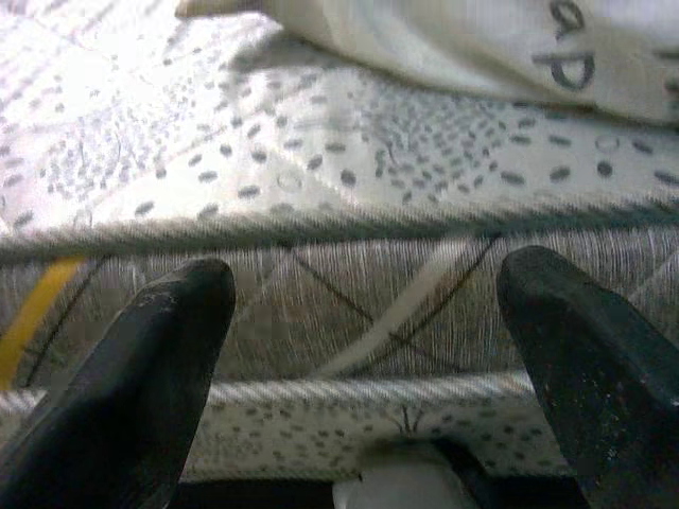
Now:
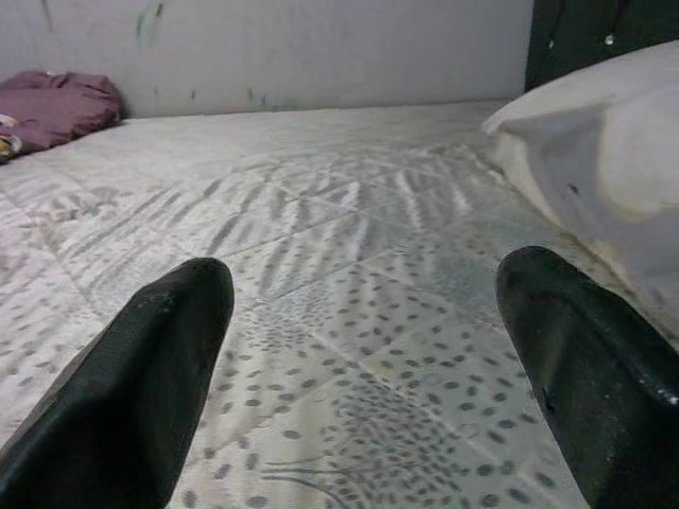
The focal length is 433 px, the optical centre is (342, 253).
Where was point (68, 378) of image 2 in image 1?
on the gripper
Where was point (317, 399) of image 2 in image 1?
[340, 78]
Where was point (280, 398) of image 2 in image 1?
[300, 81]
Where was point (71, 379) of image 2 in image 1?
on the gripper
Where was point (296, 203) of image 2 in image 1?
out of view
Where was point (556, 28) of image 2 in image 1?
out of view
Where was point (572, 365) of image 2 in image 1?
on the gripper
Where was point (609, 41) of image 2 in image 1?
out of view
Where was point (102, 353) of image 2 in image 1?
on the gripper
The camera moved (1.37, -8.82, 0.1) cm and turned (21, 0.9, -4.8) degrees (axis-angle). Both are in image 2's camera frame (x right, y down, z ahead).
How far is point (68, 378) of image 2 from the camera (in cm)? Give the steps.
Match in image 1: it moves with the camera, so can't triangulate
Estimated depth ≈ 6.0 cm
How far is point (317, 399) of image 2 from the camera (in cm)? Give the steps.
Match in image 1: (340, 78)
Lens distortion: small
Corrected for the turn = (340, 78) rotated by (-21, -0.9, 4.8) degrees = (341, 245)
Shift in y = 245 - 399 = -154 px
Pixels from centre = 245 - 253 = -8 px
Depth = (focal length · move down - pixels from centre · move ahead) / shift = (433 · (-8.82) - (-8) · 0.1) / (-154) = (-3819.06 - (-0.8)) / (-154) = -3818.26 / (-154) = 24.8 cm
